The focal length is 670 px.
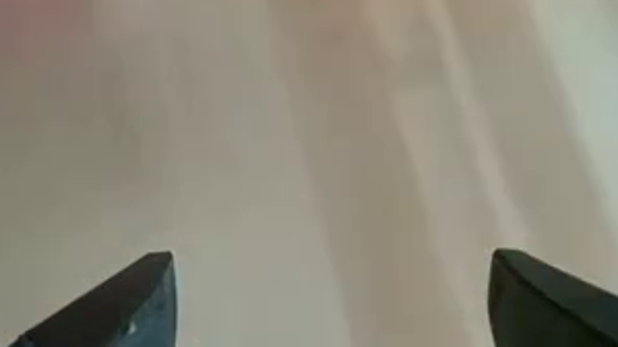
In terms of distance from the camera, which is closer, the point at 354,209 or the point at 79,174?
the point at 79,174

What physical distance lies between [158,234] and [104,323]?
187 millimetres

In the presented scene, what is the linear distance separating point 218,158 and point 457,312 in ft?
0.39

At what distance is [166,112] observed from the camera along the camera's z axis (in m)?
0.28

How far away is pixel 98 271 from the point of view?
0.819ft

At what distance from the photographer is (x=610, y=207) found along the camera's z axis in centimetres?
33.1

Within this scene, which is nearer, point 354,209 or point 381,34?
point 354,209

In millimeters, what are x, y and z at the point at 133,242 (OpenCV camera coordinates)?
(-68, 27, 257)

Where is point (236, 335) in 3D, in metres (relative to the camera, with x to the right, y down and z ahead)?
(-0.028, 0.062, 0.258)

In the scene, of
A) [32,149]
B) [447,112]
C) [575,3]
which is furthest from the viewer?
[575,3]

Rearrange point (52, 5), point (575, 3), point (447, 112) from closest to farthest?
point (52, 5) < point (447, 112) < point (575, 3)

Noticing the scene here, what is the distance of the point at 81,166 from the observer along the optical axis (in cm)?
26.1

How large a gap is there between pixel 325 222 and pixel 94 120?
0.10 meters

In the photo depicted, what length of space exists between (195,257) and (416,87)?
13.2cm

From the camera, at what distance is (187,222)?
26.6cm

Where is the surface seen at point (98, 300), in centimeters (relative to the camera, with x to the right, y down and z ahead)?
(-2.7, 1.6, 8.5)

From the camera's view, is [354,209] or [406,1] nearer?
[354,209]

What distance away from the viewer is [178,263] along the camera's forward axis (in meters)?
0.26

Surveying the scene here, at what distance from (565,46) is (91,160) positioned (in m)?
0.24

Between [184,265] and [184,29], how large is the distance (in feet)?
0.34

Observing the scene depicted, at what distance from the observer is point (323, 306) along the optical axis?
272 millimetres

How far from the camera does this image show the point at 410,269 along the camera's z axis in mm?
289

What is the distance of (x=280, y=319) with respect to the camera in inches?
10.43
